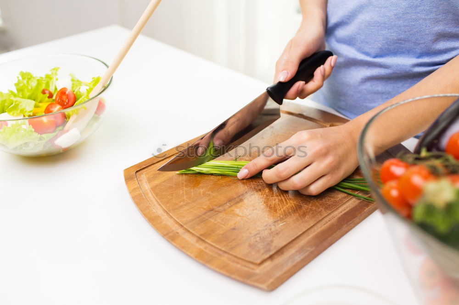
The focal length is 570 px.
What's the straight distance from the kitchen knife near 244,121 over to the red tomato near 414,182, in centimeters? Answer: Just about 37.9 cm.
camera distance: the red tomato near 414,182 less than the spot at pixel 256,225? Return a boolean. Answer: true
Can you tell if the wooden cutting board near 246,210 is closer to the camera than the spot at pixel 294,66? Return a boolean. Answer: true
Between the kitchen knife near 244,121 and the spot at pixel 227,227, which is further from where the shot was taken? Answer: That would be the kitchen knife near 244,121.
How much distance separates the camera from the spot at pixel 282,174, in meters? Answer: The camera is 0.778 m from the spot at pixel 282,174.
